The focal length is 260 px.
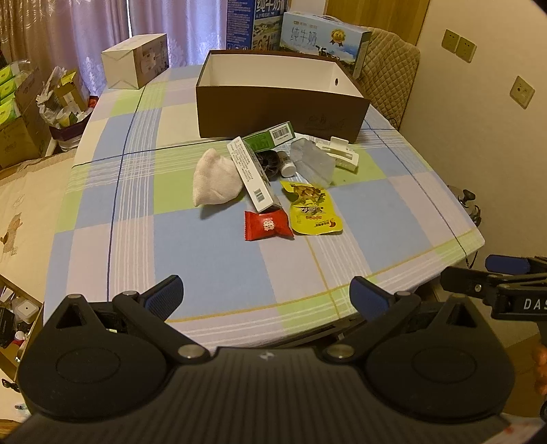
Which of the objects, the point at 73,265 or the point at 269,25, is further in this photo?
the point at 269,25

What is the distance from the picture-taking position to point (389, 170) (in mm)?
495

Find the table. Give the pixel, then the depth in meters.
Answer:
(204, 260), 0.335 meters

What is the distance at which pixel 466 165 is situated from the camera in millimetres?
782

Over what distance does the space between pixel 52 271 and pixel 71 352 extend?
0.37m

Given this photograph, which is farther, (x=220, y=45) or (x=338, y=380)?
(x=220, y=45)

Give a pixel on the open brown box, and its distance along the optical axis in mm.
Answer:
(280, 101), 443 mm

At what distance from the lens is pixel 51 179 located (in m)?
0.74

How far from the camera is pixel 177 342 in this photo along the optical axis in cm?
6.3

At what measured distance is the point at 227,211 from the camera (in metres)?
0.39

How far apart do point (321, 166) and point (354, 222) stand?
10.8 centimetres

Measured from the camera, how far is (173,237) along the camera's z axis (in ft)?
1.15

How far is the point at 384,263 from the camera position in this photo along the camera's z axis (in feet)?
1.16

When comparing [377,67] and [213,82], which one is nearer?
[213,82]

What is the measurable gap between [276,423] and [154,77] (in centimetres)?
87.2

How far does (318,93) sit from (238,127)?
171 millimetres

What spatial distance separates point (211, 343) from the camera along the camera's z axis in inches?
10.62

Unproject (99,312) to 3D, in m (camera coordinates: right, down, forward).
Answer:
(-0.064, 0.037, 0.077)

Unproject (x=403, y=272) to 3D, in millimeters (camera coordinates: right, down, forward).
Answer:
(211, 85, 347)
